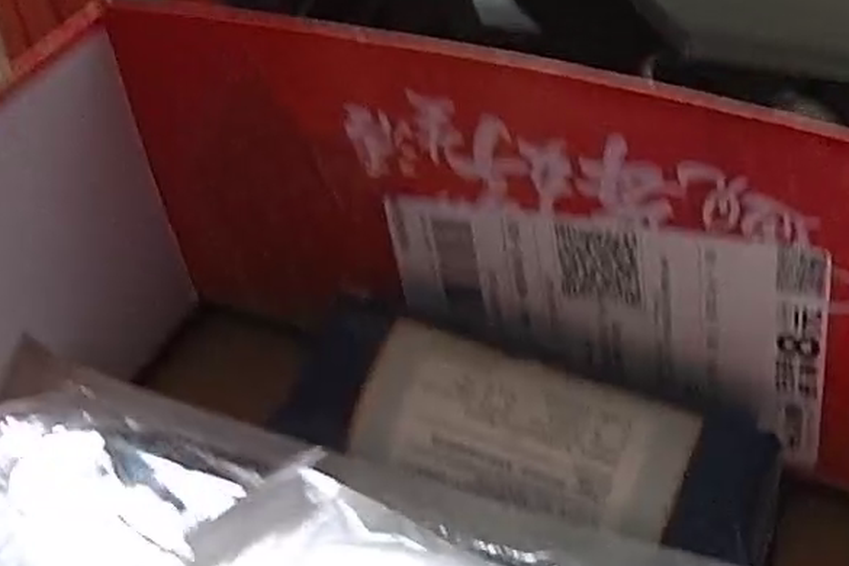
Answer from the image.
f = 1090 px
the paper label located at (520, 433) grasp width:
1.5 in
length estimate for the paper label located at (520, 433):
3.5 in
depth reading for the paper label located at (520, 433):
11.3 in
